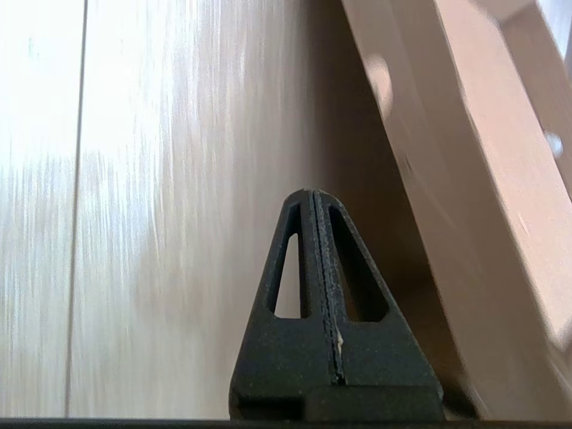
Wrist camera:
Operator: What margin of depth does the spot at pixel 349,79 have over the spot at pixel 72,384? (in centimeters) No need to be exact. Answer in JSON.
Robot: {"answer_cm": 16}
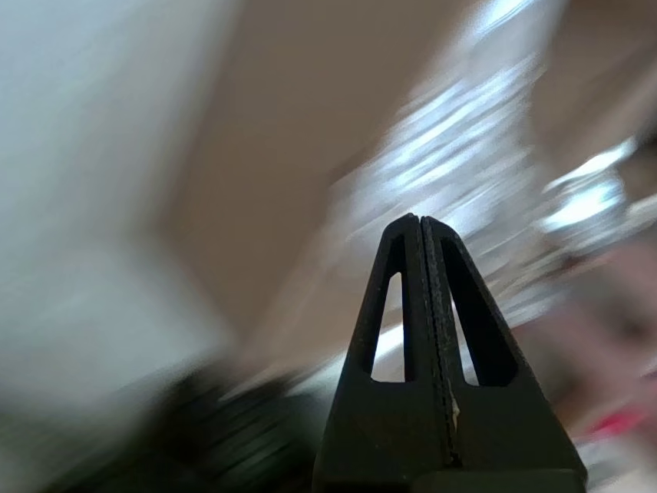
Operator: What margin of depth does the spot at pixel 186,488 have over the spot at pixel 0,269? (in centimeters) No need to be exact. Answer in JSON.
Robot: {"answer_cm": 18}
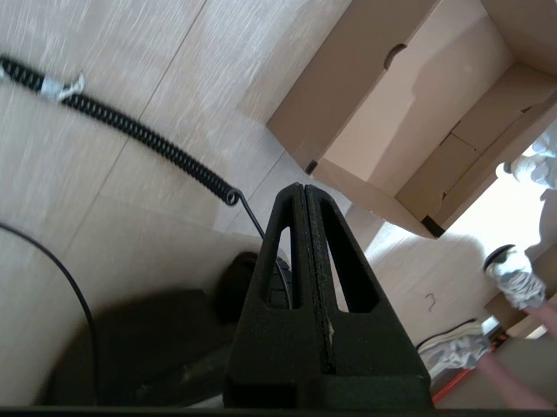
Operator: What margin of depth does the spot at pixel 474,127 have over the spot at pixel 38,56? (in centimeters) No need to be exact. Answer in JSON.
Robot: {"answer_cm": 27}
